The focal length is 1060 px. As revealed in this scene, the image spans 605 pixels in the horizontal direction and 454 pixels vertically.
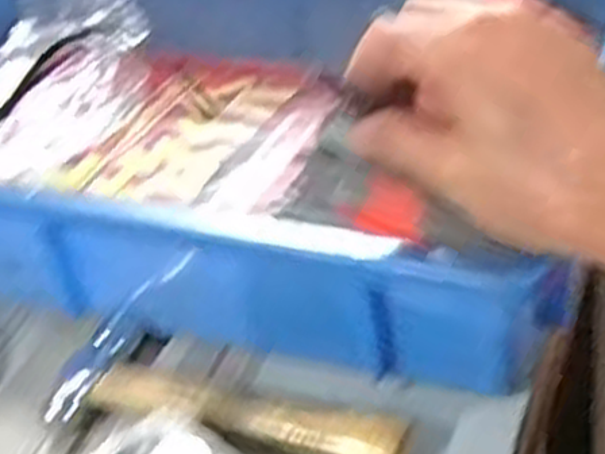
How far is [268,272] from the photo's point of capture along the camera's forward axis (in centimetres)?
41.8

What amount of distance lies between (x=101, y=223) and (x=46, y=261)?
0.165ft

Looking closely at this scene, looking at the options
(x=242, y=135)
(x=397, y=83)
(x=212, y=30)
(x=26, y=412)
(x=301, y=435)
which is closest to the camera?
(x=397, y=83)

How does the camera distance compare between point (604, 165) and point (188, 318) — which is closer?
point (604, 165)

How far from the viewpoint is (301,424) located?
1.338 feet

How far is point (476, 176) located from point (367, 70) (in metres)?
0.057

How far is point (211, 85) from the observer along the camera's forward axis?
0.677 metres

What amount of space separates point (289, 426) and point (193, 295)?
76mm

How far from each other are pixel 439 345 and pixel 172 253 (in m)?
0.114

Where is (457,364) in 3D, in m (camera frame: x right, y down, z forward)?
(0.061, 0.054, 0.419)

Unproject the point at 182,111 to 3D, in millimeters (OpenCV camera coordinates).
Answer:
(-74, -72, 658)

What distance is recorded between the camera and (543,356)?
44.5cm

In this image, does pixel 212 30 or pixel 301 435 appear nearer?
pixel 301 435

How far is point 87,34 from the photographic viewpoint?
679 millimetres

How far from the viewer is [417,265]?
1.245 feet

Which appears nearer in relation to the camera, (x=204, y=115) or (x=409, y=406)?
(x=409, y=406)

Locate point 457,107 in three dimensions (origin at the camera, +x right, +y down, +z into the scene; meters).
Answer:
(0.049, -0.038, 0.337)

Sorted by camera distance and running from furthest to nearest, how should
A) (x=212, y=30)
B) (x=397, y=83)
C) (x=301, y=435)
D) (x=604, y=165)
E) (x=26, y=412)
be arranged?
1. (x=212, y=30)
2. (x=26, y=412)
3. (x=301, y=435)
4. (x=397, y=83)
5. (x=604, y=165)

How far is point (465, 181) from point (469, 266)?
49mm

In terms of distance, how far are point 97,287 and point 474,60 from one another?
0.217 metres

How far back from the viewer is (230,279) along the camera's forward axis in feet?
1.422

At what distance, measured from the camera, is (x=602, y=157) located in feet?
1.037

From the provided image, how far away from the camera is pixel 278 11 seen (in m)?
0.670
